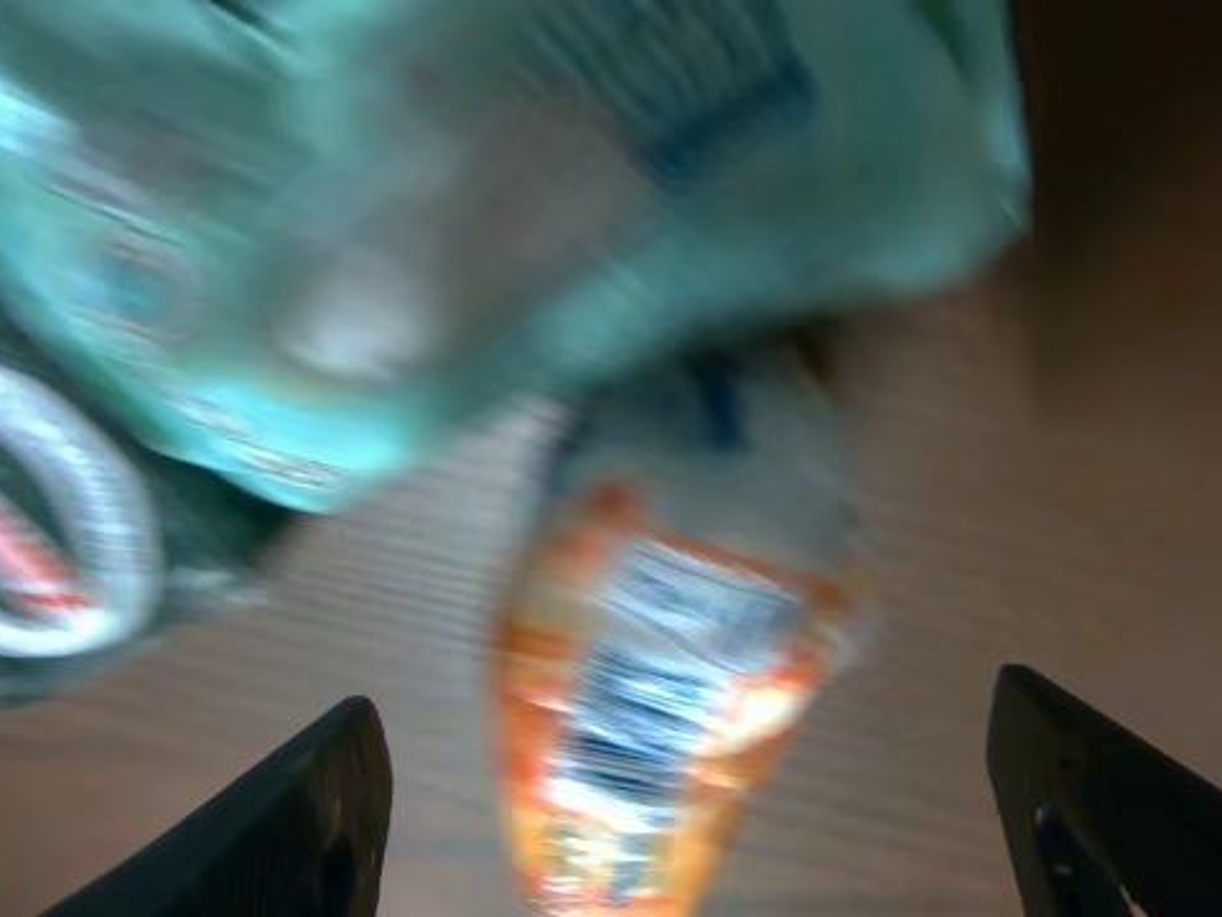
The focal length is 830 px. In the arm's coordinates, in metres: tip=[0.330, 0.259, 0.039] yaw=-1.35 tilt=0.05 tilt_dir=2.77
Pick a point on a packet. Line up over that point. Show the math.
Packet: pixel (678, 632)
Where the gripper would land: (665, 758)
Gap right in the image ≈ 0.001 m
Gap up in the image ≈ 0.020 m
Image right, in the arm's axes = (cos(yaw), sin(yaw)) = (cos(-1.35), sin(-1.35)) = (0.219, -0.976)
Image up, in the arm's axes = (-sin(yaw), cos(yaw)) = (0.976, 0.219)
Move = gap right × image right + gap up × image up = 0.001 × (0.219, -0.976) + 0.020 × (0.976, 0.219) = (0.020, 0.003) m
Target = tip + move = (0.330, 0.259) + (0.020, 0.003) = (0.350, 0.262) m
Length of the move = √(0.020² + 0.003²) = 0.02022 m
Already lined up (within 0.02 m)? 0.02022 ≥ 0.02, so no
